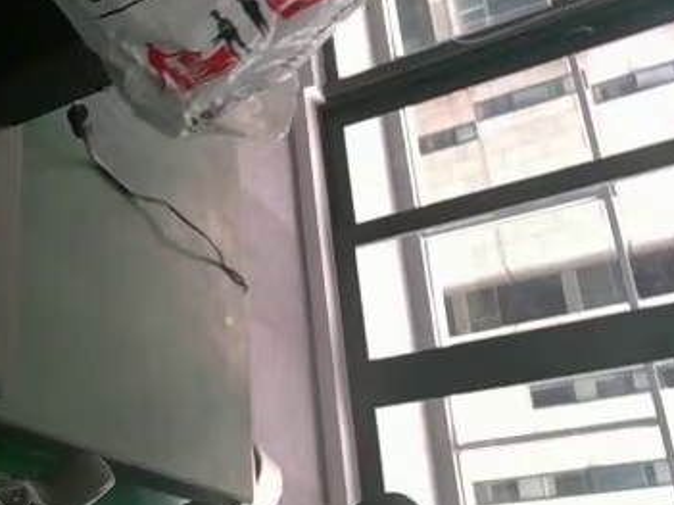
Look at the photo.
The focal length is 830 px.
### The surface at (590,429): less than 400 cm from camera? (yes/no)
yes

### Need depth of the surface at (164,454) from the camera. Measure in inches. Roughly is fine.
roughly 22 in

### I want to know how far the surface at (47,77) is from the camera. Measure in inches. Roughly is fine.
roughly 15 in

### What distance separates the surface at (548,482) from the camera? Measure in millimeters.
roughly 2743 mm

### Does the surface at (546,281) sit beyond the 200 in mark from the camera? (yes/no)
no

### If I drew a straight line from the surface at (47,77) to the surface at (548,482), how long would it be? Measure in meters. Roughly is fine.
roughly 2.62 m

